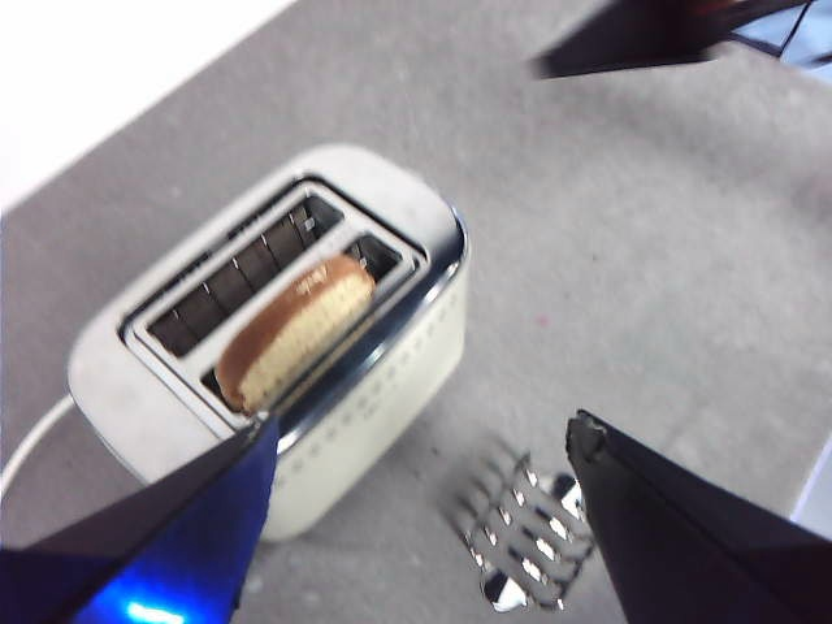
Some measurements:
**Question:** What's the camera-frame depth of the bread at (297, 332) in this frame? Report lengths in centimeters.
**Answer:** 32.9 centimeters

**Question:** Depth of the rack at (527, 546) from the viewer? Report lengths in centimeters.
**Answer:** 46.1 centimeters

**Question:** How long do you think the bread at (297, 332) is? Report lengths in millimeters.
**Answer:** 109 millimeters

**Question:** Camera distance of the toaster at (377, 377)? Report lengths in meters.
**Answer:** 0.363 meters

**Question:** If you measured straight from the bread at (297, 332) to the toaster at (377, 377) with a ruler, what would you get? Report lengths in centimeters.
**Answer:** 6.1 centimeters

